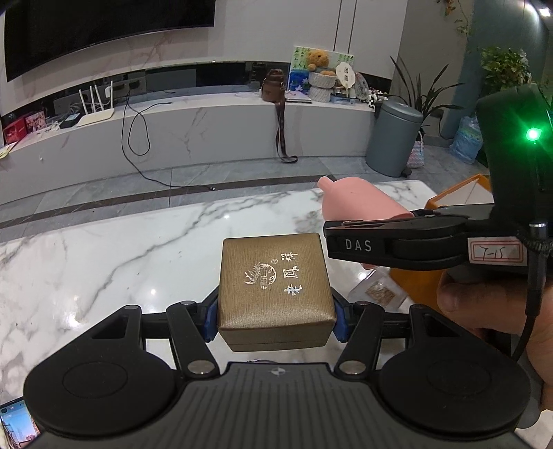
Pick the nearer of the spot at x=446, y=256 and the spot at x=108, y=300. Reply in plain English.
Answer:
From the camera's viewpoint, the closer of the spot at x=446, y=256 and the spot at x=108, y=300 is the spot at x=446, y=256.
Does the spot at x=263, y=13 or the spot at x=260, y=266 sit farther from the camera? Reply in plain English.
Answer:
Out of the spot at x=263, y=13 and the spot at x=260, y=266, the one further from the camera is the spot at x=263, y=13.
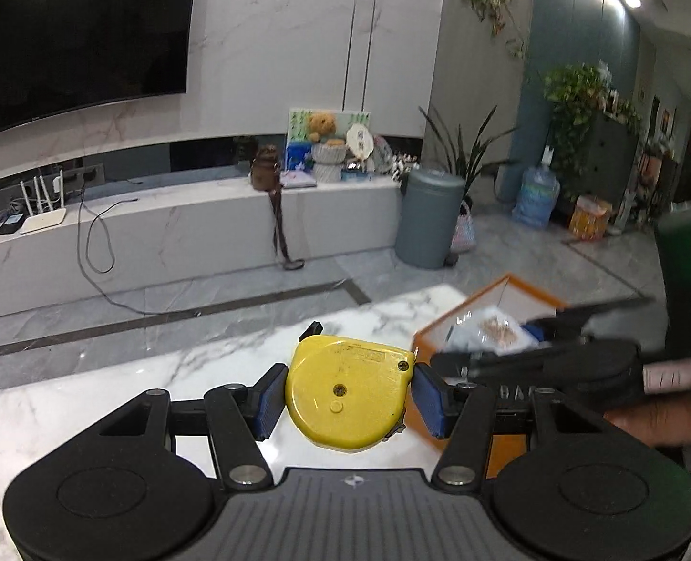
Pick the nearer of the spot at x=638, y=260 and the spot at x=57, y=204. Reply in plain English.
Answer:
From the camera's viewpoint, the closer of the spot at x=638, y=260 and the spot at x=57, y=204 is the spot at x=57, y=204.
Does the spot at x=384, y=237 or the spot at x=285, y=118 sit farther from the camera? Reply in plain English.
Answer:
Out of the spot at x=384, y=237 and the spot at x=285, y=118, the one further from the camera is the spot at x=384, y=237.
